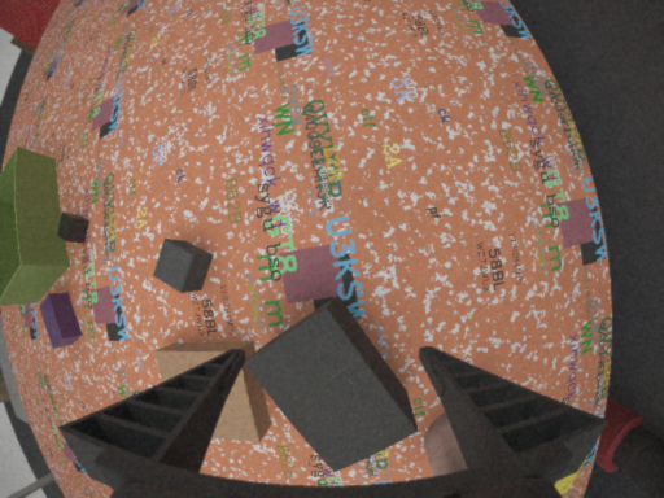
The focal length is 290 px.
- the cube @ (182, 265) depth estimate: 24 centimeters
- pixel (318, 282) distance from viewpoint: 26 centimeters
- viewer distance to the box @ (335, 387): 18 centimeters
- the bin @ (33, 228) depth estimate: 25 centimeters
